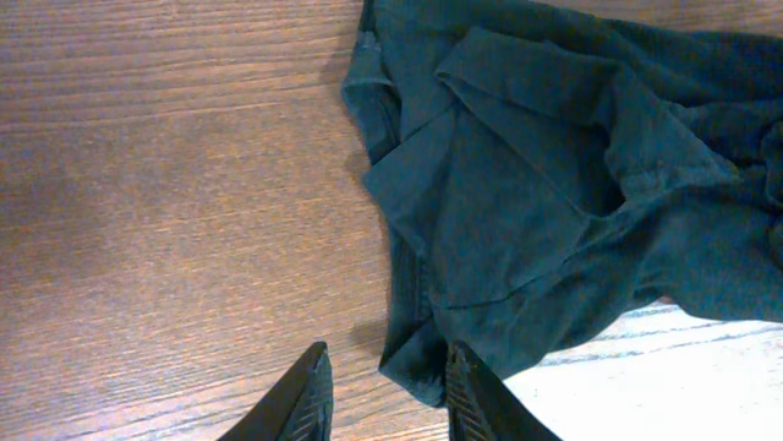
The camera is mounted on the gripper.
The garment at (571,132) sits 168 millimetres from the gripper's fingertips.
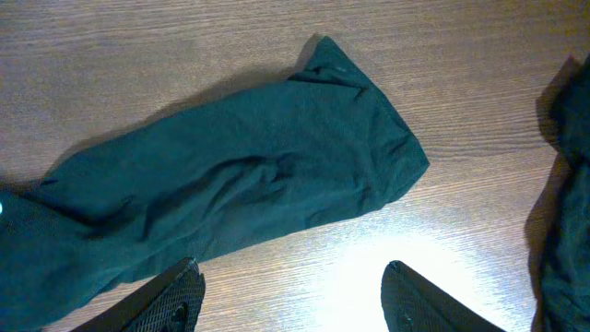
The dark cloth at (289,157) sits 195 millimetres from the gripper's fingertips.
